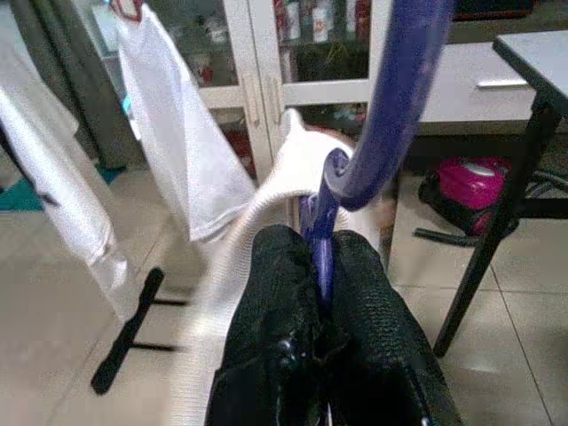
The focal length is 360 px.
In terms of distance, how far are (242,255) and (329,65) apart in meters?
0.922

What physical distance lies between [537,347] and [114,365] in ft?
3.354

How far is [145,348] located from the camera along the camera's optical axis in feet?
3.015

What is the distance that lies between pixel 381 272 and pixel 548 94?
41.6cm

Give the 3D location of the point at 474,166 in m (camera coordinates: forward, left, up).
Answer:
(1.050, -0.561, 0.122)

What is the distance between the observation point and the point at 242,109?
1046 millimetres

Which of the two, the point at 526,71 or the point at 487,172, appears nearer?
the point at 526,71

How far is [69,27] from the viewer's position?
1212 millimetres

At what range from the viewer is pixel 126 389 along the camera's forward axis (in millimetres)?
846

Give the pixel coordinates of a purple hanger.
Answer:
[377, 123]

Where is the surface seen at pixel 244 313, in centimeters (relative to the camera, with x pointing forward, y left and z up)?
(6.5, 0.7, -1.9)

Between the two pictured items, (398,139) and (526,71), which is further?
(526,71)

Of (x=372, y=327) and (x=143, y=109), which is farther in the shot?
(x=143, y=109)

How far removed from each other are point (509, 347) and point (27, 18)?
1717 mm

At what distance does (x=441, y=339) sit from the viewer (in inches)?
31.54

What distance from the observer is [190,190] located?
0.431 meters

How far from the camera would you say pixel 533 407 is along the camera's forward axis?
772 mm

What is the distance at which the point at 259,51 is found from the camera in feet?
3.000
